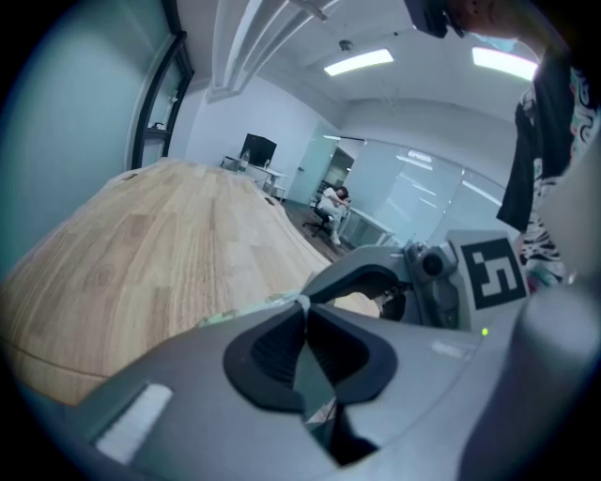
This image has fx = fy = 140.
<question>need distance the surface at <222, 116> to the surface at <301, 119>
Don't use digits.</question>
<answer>Six feet.</answer>
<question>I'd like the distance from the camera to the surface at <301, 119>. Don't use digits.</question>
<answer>Ten feet.</answer>
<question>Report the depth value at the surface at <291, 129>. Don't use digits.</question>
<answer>Ten feet.</answer>
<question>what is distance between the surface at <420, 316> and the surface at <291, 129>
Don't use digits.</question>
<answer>Thirteen feet.</answer>
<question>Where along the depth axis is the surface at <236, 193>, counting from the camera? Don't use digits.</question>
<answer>Two feet.</answer>
